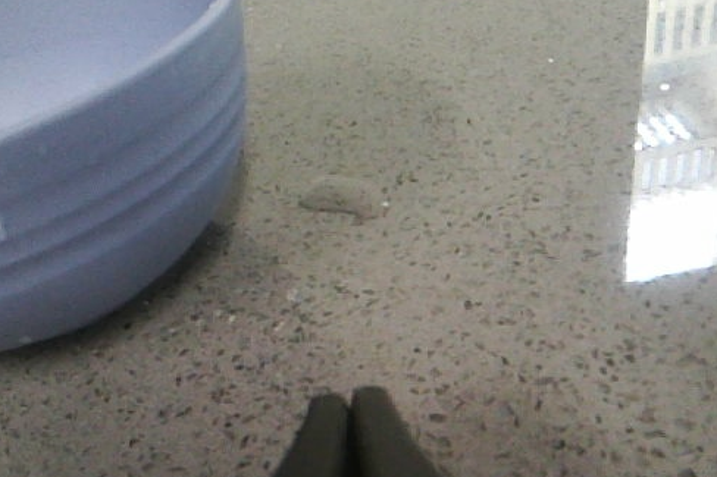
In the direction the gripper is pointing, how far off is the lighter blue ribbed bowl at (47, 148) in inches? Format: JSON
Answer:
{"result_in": 1.2}
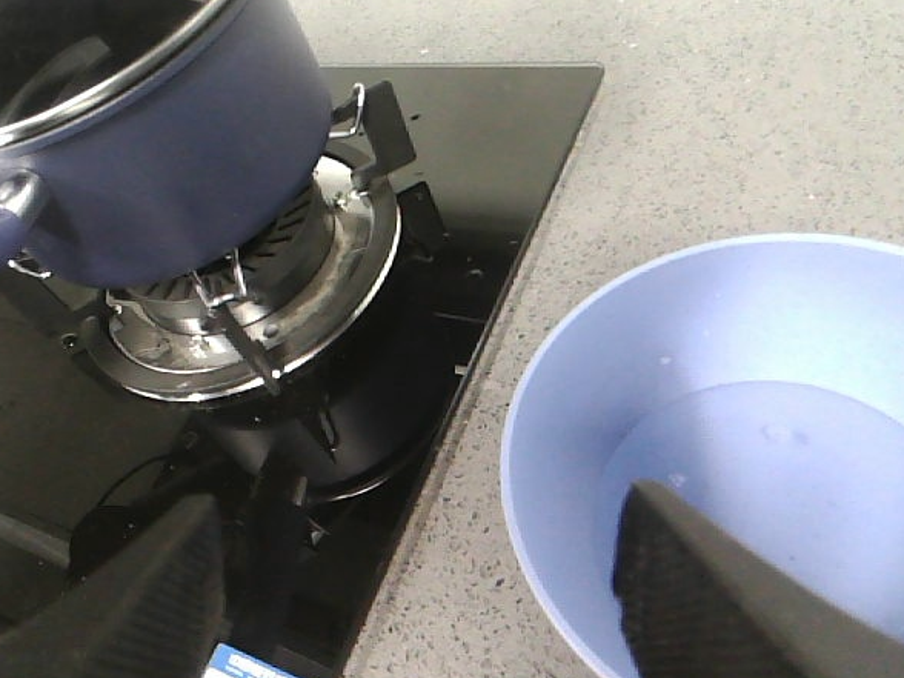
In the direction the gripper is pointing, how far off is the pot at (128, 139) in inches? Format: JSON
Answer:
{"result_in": 6.7}
